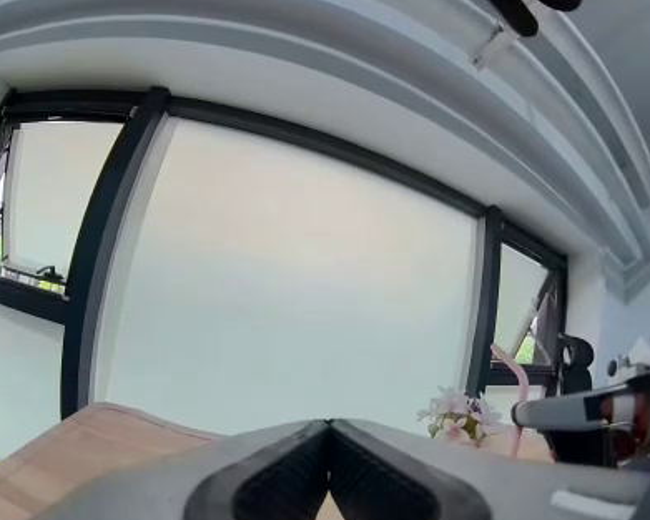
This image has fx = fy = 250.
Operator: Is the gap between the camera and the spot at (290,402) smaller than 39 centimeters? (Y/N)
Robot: N
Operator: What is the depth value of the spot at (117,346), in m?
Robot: 0.72 meters
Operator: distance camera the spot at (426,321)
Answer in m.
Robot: 1.08 meters
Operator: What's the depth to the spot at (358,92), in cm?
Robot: 79 centimeters
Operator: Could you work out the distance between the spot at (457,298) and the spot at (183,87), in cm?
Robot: 152 centimeters
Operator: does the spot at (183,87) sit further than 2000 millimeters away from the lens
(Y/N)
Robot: N
